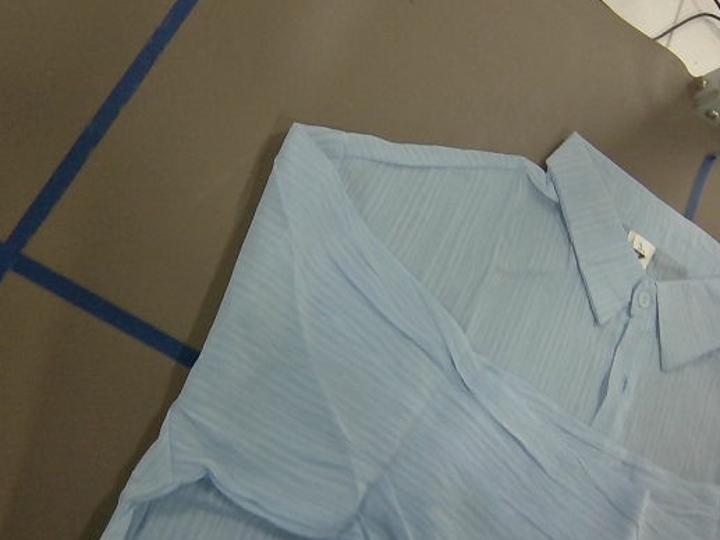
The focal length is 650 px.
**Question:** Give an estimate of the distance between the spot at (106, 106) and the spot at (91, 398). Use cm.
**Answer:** 15.9 cm.

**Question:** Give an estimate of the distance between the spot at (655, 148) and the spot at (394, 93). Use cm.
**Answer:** 23.2 cm.

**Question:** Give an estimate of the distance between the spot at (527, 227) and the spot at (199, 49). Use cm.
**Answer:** 24.8 cm.

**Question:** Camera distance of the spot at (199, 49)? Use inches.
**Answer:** 15.1 in.

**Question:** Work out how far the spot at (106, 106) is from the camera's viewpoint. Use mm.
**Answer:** 355 mm.

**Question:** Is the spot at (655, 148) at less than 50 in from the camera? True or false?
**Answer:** True.

